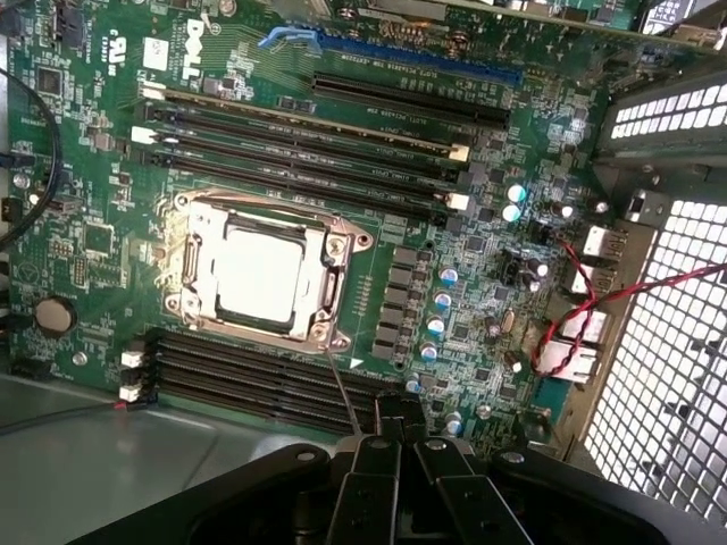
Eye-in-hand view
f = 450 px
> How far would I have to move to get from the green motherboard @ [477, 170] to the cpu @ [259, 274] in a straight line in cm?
11.8 cm.
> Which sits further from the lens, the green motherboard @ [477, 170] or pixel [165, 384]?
Pixel [165, 384].
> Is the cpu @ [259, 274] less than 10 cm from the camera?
Nope.
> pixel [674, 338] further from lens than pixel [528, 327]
Nope.
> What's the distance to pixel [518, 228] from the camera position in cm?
21.7 cm.
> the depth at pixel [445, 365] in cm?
23.8 cm.
